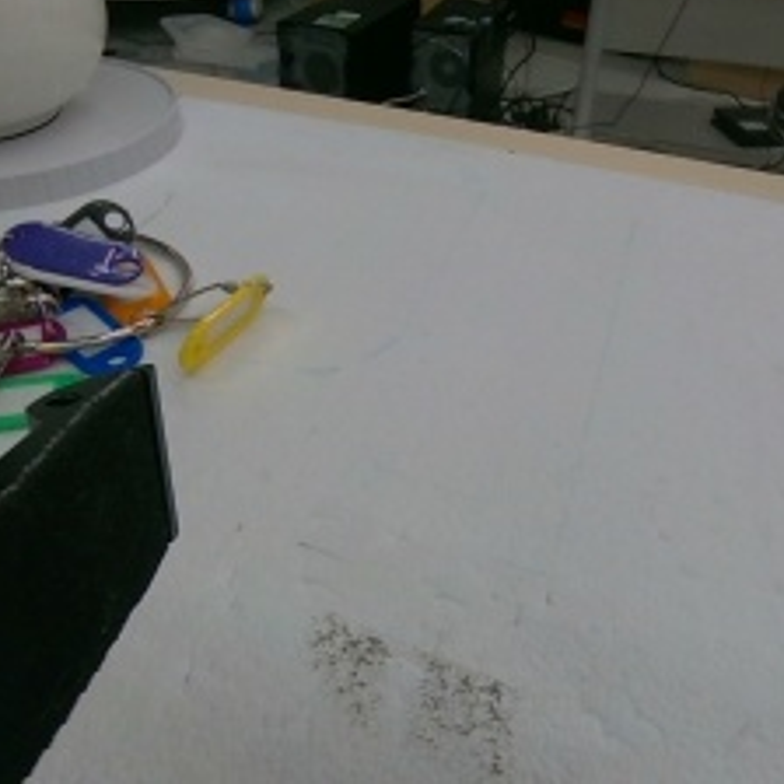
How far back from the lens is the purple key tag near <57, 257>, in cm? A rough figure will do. About 27 centimeters
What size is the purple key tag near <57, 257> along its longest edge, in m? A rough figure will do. About 0.05 meters
